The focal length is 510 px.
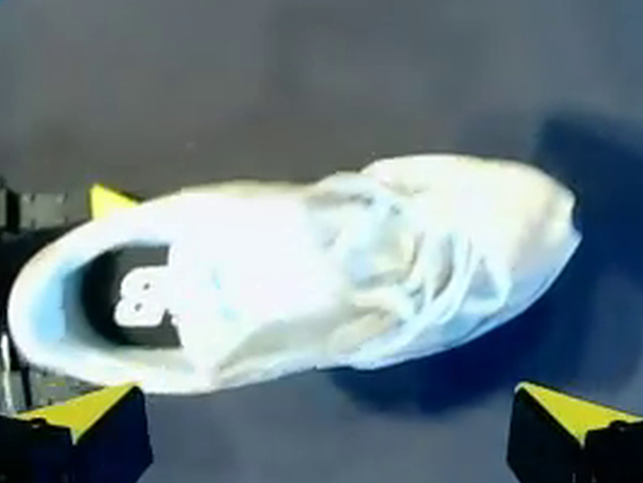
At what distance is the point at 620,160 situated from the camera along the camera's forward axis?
0.298 m

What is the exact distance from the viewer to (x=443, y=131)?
0.299 m

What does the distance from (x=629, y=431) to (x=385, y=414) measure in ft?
0.784

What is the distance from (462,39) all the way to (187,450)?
1.044ft

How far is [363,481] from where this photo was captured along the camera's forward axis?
0.303 meters

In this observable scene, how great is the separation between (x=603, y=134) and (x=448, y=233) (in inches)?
6.74

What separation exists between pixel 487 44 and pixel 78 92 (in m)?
0.270

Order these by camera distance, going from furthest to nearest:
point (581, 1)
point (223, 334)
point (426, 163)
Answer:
point (581, 1)
point (426, 163)
point (223, 334)

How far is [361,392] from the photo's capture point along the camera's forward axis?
30.2 centimetres

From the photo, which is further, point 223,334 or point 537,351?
point 537,351

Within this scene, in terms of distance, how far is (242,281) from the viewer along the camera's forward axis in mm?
208

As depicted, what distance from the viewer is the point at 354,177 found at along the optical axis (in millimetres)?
215

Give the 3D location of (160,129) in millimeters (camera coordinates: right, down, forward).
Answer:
(-100, -69, 300)

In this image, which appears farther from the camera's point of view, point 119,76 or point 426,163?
point 119,76

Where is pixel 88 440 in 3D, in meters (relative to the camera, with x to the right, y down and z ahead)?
(-0.043, 0.038, 0.082)

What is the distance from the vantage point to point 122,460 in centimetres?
9.5

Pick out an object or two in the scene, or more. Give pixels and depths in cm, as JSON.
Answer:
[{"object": "shoe", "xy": [298, 278], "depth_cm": 21.3}]

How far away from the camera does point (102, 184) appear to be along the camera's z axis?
0.988ft
